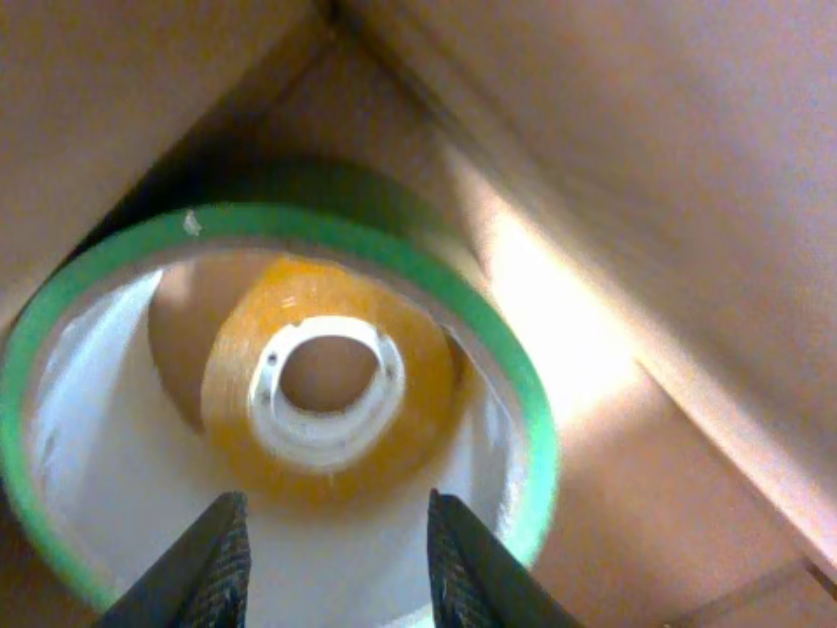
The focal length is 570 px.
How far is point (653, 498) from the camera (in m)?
0.15
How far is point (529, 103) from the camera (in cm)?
11.4
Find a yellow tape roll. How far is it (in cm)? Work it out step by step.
Position in the image: (300, 290)
Endpoints: (217, 336), (437, 446)
Size in the image = sqrt((437 - 217)**2 + (446 - 336)**2) = 246 px
Real size ~ 6.0 cm
Distance from the camera = focal length * real size / size in the image = 570 * 6.0 / 246 = 13.9 cm
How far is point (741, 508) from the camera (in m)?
0.15
